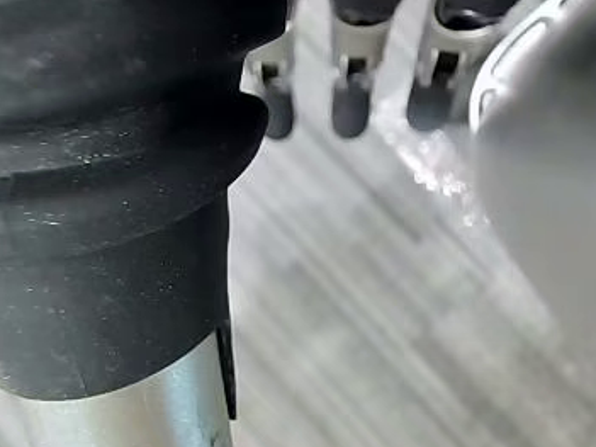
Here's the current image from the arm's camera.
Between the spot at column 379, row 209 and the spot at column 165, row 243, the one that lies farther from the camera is the spot at column 379, row 209.
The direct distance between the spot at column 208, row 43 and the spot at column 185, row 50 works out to 0.4 cm.
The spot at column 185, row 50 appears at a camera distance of 6.1 cm.
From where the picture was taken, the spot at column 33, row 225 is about 5.8 cm away.
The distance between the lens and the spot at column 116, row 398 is 7.5 cm.
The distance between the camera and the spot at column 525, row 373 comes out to 60.1 cm.
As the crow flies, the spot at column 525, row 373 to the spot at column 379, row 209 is 24.6 cm.
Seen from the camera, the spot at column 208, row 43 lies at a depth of 6.4 cm.
